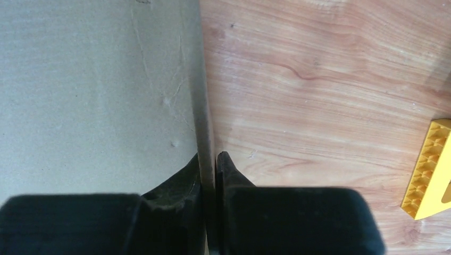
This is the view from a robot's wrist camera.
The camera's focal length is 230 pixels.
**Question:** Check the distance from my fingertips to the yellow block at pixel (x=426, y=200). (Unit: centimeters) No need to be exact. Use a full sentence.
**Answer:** The straight-line distance between the gripper tips and the yellow block at pixel (x=426, y=200) is 19 cm.

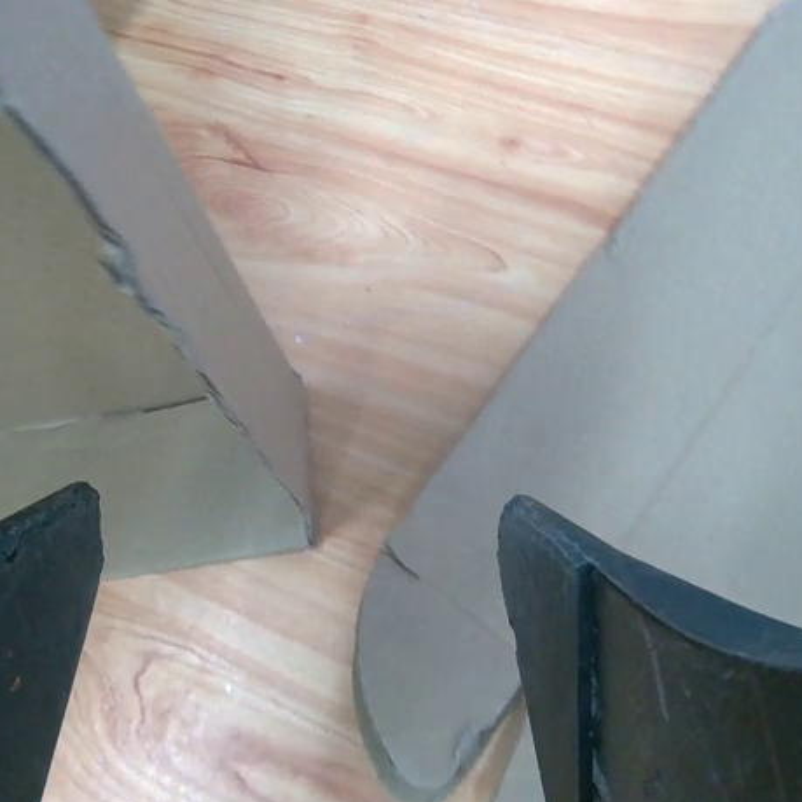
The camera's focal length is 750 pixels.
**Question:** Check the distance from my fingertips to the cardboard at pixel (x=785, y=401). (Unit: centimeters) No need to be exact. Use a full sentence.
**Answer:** The straight-line distance between the gripper tips and the cardboard at pixel (x=785, y=401) is 18 cm.

